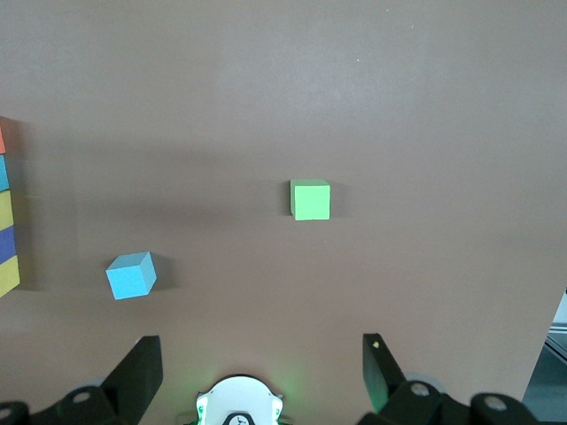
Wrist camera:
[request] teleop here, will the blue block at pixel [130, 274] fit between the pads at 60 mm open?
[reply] no
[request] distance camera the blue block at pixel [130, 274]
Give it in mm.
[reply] 586 mm
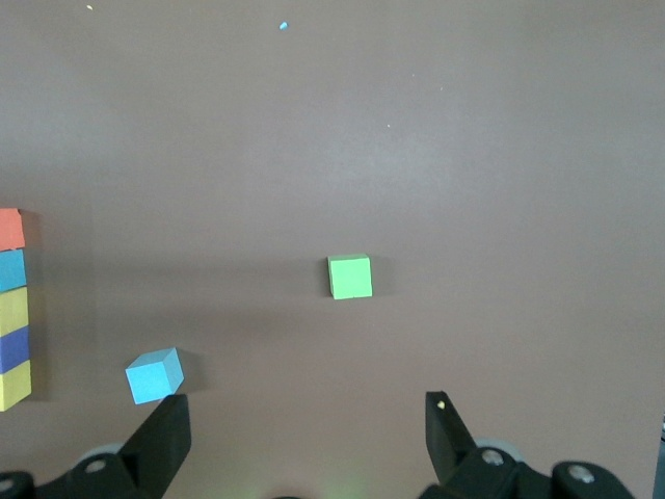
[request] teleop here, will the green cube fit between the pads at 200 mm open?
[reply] yes
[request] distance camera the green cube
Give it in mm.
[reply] 605 mm
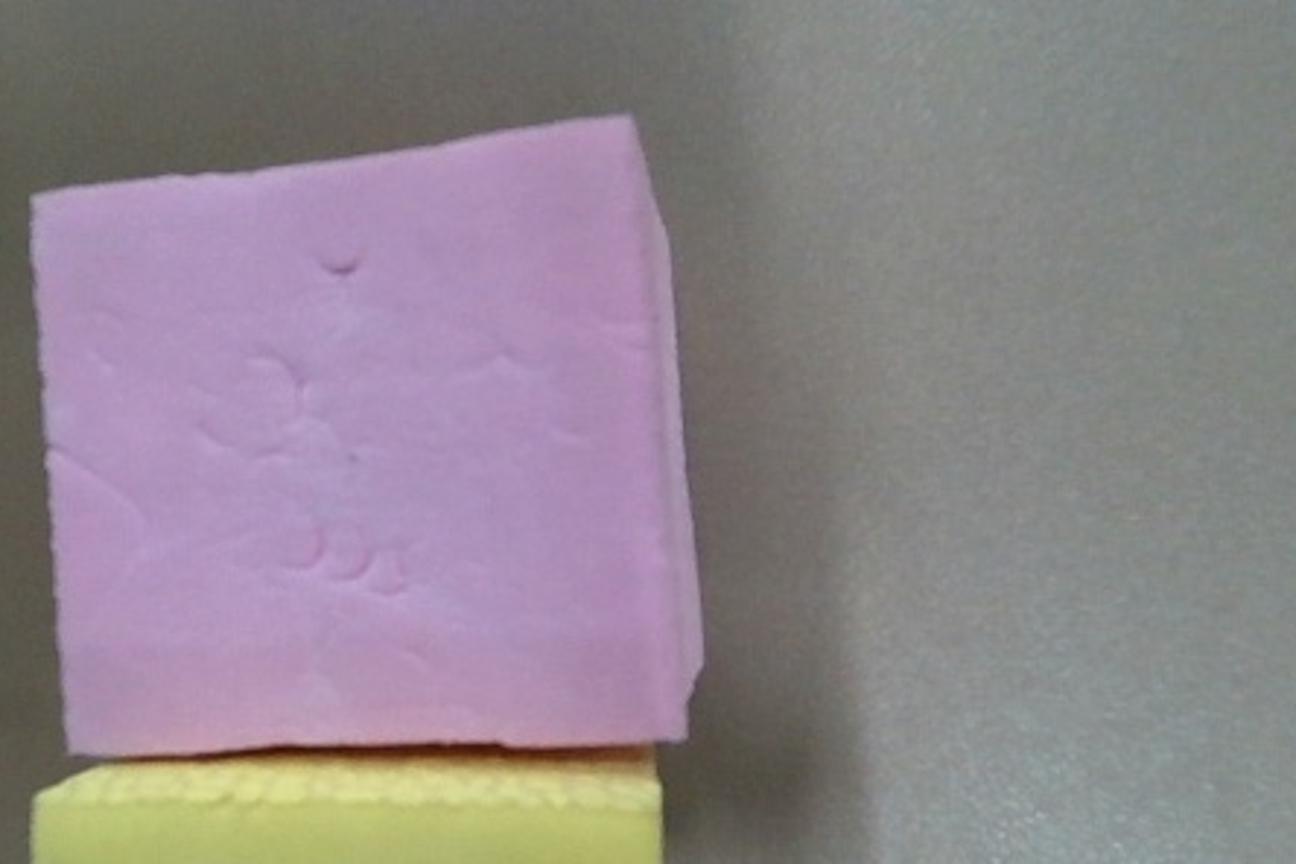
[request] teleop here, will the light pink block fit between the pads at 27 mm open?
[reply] no
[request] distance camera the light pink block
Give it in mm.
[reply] 110 mm
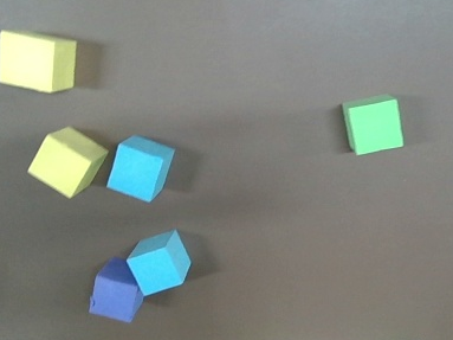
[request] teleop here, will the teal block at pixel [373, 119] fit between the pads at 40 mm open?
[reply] no
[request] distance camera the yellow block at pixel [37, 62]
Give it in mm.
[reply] 538 mm
